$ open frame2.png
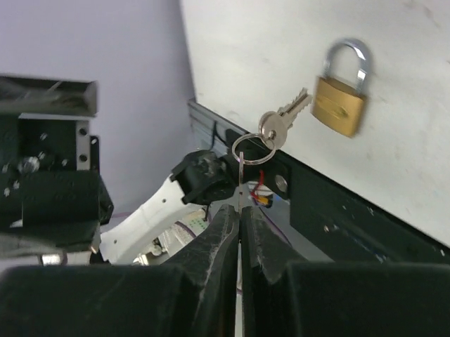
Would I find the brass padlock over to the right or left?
right
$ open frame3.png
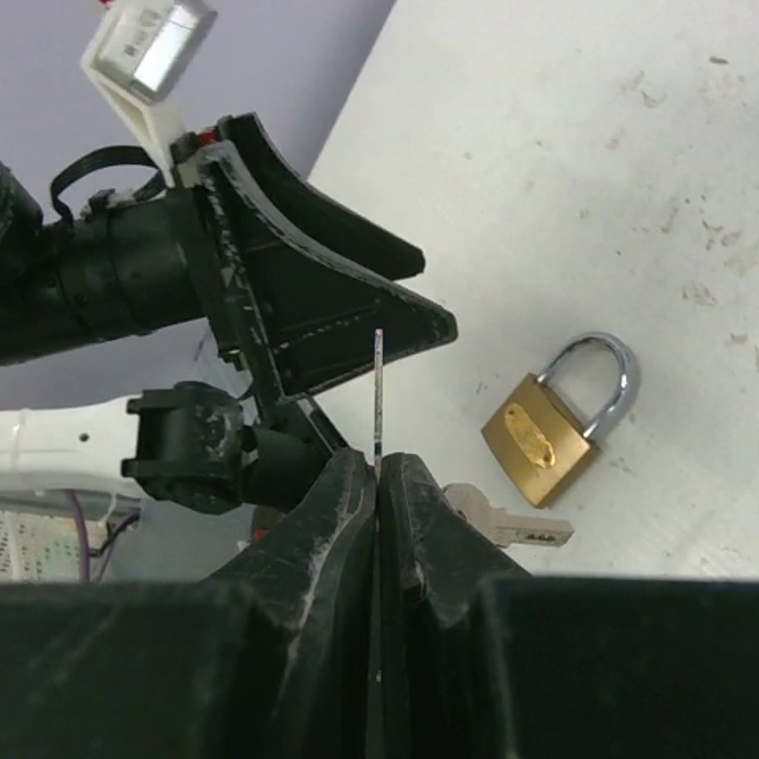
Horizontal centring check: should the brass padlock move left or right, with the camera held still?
left
